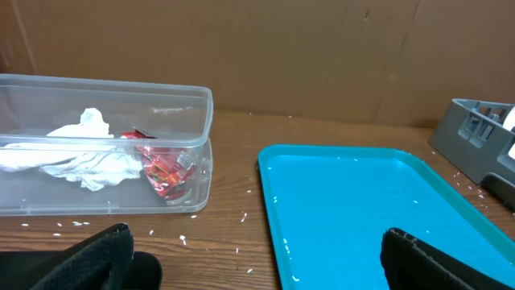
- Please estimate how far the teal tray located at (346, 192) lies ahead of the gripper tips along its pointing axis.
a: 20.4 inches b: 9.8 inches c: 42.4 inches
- b
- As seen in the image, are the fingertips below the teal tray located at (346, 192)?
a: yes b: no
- a
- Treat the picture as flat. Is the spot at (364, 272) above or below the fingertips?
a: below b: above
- a
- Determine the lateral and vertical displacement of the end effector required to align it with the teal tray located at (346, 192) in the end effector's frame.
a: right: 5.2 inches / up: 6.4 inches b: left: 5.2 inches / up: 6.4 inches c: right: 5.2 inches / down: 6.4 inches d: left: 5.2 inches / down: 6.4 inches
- c
